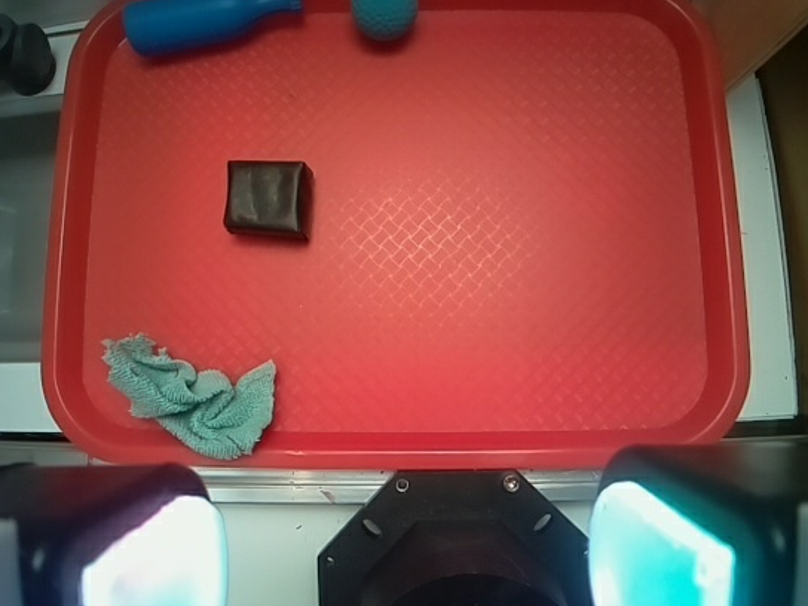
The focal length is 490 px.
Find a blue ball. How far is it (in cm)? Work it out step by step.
Position in the image: (382, 2)
Opposite edges: (351, 4), (418, 4)
Apparent span = 418 - 351 = 67 px
True span ≈ 4.3 cm
Distance from the camera = focal length × true span / apparent span = 490 × 4.3 / 67 = 31.4 cm
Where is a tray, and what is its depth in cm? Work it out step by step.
Position in the image: (530, 251)
Opposite edges: (51, 222), (737, 222)
Apparent span = 737 - 51 = 686 px
True span ≈ 43.8 cm
Distance from the camera = focal length × true span / apparent span = 490 × 43.8 / 686 = 31.3 cm
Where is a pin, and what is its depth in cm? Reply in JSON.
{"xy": [202, 18], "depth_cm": 30.9}
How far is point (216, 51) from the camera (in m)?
0.327
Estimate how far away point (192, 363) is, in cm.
30.6
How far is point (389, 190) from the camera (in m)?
0.315
